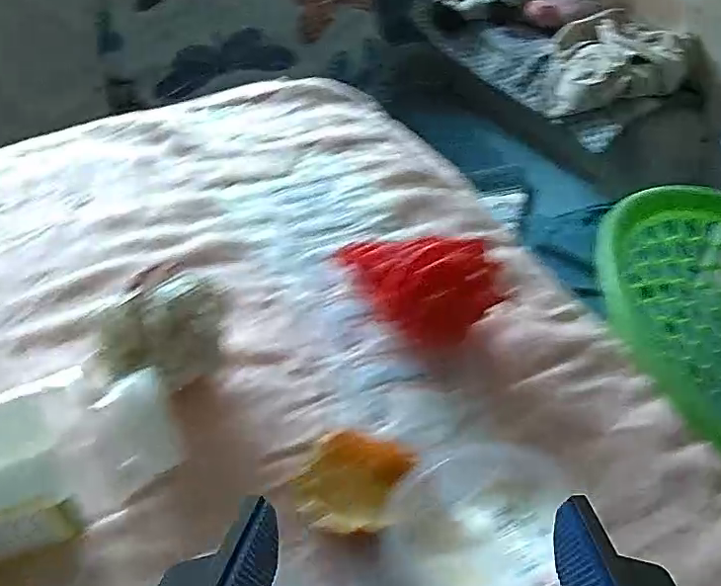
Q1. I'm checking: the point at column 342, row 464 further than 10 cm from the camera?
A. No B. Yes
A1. B. Yes

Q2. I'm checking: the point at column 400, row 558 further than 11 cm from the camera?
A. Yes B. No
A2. A. Yes

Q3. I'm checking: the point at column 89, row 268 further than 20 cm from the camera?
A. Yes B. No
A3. A. Yes

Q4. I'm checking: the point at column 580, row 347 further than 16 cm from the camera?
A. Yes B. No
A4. A. Yes

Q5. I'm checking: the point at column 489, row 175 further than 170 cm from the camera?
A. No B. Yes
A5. A. No

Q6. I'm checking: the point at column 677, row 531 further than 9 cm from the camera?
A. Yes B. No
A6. A. Yes

